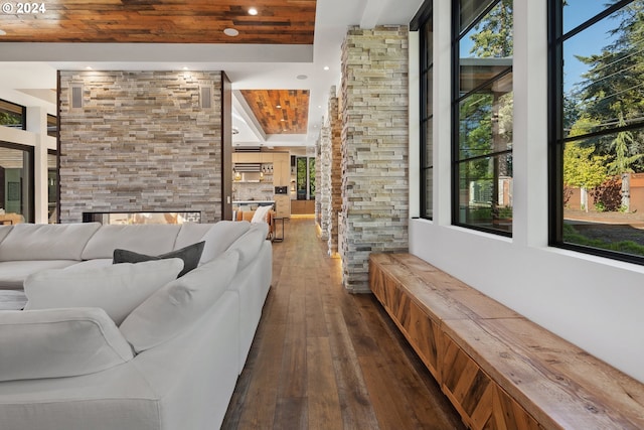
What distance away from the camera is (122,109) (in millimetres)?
5395

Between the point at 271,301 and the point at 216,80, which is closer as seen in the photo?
the point at 271,301

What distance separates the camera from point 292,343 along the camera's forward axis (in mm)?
2586

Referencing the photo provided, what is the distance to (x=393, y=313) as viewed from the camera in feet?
9.18

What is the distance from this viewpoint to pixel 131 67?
5266 mm

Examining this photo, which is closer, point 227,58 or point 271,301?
point 271,301

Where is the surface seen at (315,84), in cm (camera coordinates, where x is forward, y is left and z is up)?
(605, 11, 223)

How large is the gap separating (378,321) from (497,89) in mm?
2014

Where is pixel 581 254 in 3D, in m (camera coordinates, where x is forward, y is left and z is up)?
(1.64, -1.20, -0.18)

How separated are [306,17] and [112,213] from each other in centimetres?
409

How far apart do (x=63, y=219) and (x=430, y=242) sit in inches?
212

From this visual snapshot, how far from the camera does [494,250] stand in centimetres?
219

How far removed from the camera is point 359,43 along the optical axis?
152 inches

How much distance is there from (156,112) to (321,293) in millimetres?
3819

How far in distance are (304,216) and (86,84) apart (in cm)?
1104

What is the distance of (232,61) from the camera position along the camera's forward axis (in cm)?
508

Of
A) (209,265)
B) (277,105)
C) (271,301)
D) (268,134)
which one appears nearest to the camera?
(209,265)

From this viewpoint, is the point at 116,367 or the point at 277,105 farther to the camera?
the point at 277,105

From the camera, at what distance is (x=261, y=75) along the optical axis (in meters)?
5.57

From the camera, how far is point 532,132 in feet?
6.20

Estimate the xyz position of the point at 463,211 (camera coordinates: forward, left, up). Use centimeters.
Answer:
(296, -118, 3)

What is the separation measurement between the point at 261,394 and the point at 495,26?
9.07ft

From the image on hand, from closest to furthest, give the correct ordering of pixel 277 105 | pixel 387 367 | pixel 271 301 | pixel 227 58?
pixel 387 367 < pixel 271 301 < pixel 227 58 < pixel 277 105
